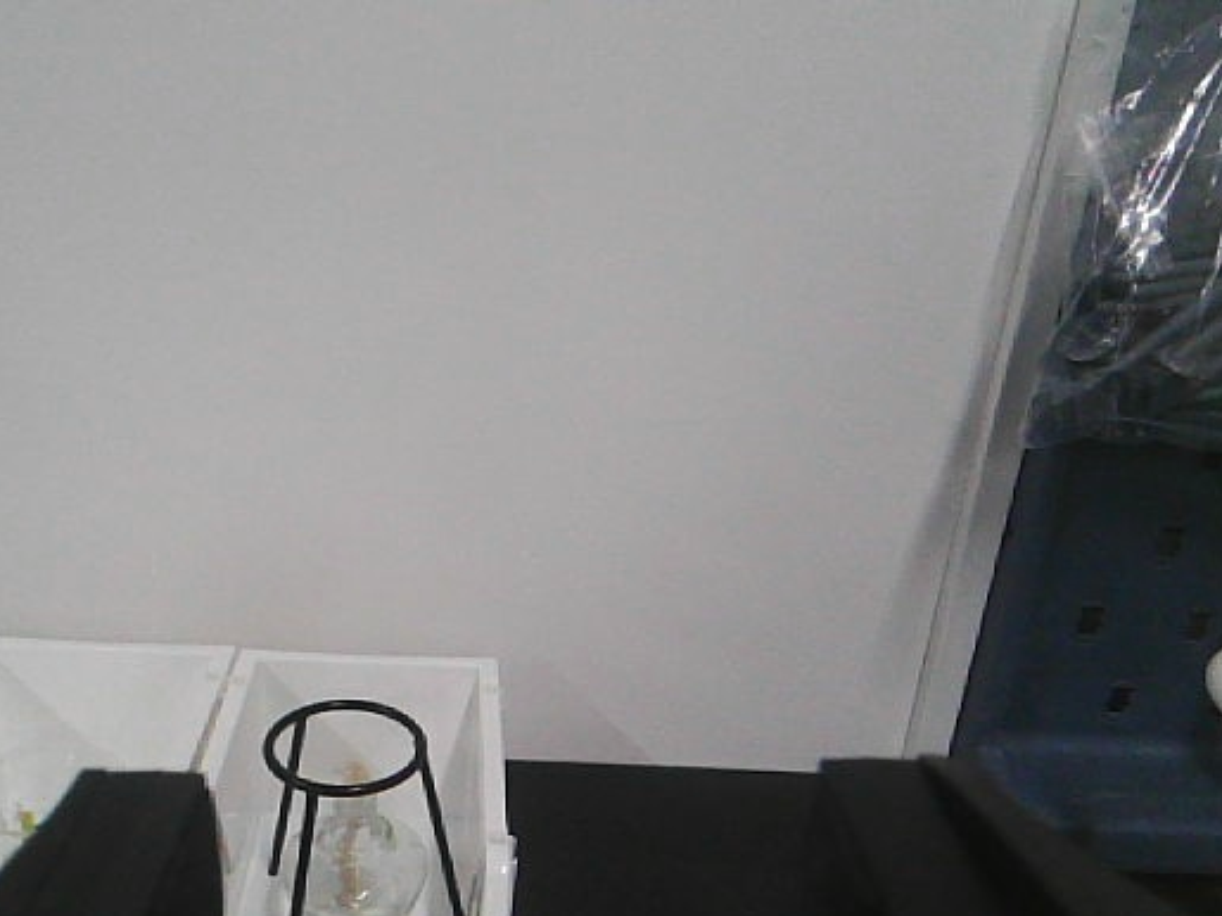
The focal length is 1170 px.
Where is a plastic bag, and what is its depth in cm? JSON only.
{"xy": [1159, 354], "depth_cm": 61.4}
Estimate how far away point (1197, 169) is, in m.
0.614
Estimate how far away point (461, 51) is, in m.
0.630
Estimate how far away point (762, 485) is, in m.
0.737
